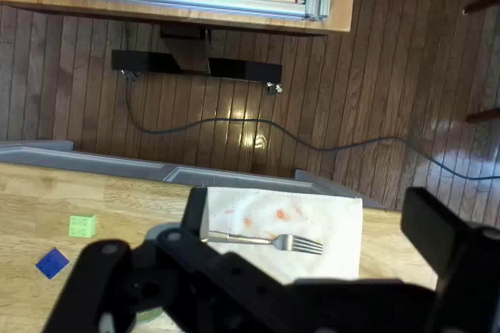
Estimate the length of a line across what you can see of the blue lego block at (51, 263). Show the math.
Physical size ~ 4.3 cm
Edge pixels: (42, 273), (62, 254)
Size in the image = sqrt((62 - 42)**2 + (273 - 254)**2) = 28 px
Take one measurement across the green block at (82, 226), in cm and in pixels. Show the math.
Physical size ~ 3.9 cm
Edge pixels: (69, 225), (94, 227)
Size in the image = sqrt((94 - 69)**2 + (227 - 225)**2) = 25 px
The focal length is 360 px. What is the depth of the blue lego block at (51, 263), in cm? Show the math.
Depth = focal length * physical size / size in the image = 360 * 4.3 / 28 = 55.3 cm
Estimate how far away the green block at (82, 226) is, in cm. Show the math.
Depth = focal length * physical size / size in the image = 360 * 3.9 / 25 = 56.2 cm
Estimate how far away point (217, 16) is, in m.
0.621
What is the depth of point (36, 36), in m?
1.397
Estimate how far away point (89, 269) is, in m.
0.099
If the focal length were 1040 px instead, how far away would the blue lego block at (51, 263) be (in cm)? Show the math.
Depth = focal length * physical size / size in the image = 1040 * 4.3 / 28 = 159.7 cm
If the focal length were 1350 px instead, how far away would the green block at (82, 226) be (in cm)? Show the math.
Depth = focal length * physical size / size in the image = 1350 * 3.9 / 25 = 210.6 cm
